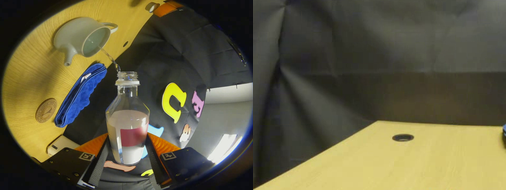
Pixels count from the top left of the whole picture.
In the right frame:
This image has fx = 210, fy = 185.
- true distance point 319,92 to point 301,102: 9.0 cm
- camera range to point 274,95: 77.2 cm
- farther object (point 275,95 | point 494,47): point 275,95
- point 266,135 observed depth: 74.7 cm
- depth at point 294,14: 74.2 cm
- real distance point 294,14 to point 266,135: 54.3 cm
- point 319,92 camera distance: 76.0 cm
